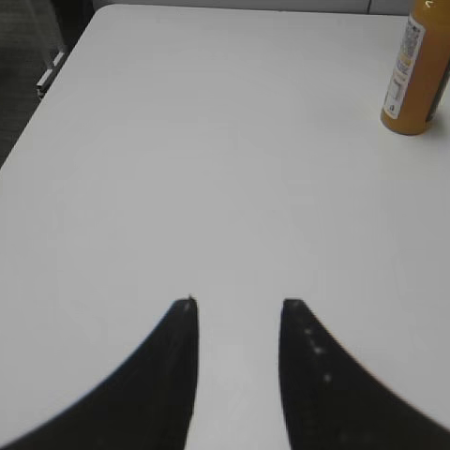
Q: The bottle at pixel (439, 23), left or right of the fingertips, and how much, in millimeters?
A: right 178 millimeters
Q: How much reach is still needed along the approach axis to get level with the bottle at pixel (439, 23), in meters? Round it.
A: around 0.34 meters
